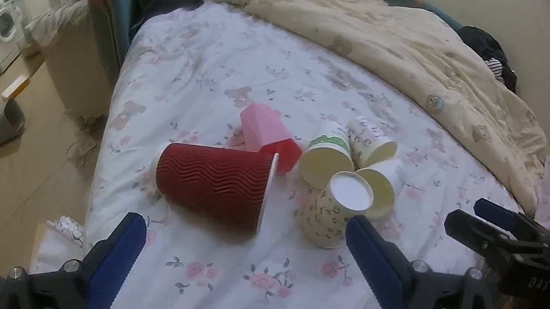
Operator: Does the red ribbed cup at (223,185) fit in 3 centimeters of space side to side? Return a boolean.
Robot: False
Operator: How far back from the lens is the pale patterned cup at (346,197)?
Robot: I'd say 22.2 centimeters.
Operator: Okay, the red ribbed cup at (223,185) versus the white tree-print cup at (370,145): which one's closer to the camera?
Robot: The red ribbed cup is closer to the camera.
